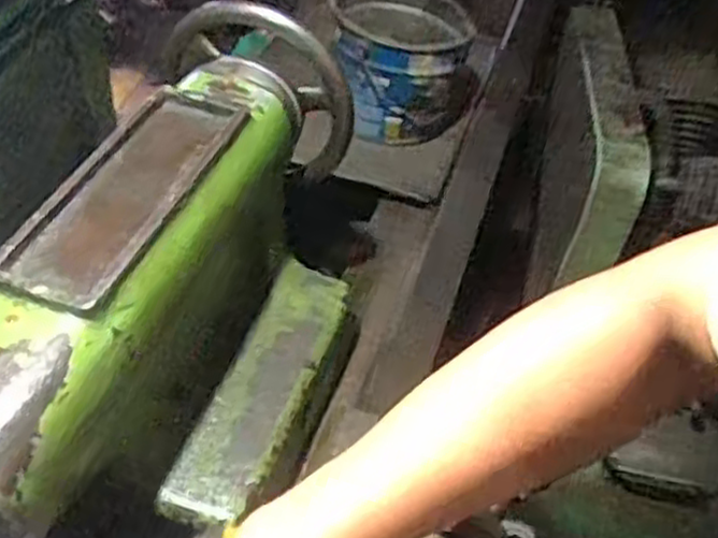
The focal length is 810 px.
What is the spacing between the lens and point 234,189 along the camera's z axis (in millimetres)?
659

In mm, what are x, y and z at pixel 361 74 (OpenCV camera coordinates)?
(2, -253, 1067)

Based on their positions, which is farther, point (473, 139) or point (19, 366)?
point (473, 139)

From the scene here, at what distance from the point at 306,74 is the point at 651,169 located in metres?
0.721

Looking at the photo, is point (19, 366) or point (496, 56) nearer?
point (19, 366)

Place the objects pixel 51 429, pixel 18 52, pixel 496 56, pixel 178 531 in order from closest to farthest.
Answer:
pixel 51 429
pixel 178 531
pixel 496 56
pixel 18 52

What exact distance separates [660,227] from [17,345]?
1.128 meters

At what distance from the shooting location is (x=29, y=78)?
2017 mm

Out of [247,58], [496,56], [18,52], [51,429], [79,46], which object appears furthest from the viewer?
[79,46]

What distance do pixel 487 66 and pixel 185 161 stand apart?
2.160 feet

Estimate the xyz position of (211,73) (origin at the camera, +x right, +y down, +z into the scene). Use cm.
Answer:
(-12.8, -16.9, 70.1)

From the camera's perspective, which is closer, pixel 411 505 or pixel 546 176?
pixel 411 505

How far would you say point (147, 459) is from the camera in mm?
622

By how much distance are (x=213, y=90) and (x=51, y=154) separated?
1.677 metres

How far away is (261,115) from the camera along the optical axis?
0.670 metres

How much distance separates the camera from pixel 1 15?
182.0 centimetres

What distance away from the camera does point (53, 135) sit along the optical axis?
218.6 centimetres

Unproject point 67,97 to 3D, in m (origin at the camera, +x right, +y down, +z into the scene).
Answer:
(-0.809, -0.476, 2.225)

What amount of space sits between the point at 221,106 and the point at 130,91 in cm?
222.2

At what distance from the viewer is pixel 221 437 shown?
662mm

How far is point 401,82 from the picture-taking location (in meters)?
1.084

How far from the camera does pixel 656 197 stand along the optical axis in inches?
51.05

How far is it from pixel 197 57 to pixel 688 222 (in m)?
0.890
